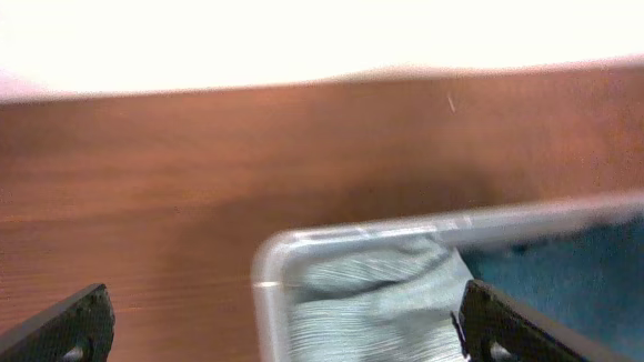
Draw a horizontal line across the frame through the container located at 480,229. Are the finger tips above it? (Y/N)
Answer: N.
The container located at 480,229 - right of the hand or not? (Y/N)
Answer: Y
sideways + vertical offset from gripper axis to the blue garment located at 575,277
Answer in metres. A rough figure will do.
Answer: You'd move 0.22 metres right and 0.12 metres down.
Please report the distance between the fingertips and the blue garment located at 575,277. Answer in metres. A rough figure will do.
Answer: 0.28 metres from the fingertips.
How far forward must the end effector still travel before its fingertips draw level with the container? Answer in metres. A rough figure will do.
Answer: 0.16 metres ahead.
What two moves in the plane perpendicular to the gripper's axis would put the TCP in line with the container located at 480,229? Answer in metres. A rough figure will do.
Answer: You'd move 0.15 metres right and 0.09 metres down.
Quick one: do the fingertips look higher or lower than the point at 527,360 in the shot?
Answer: In the shot, the fingertips appear higher than the point at 527,360.
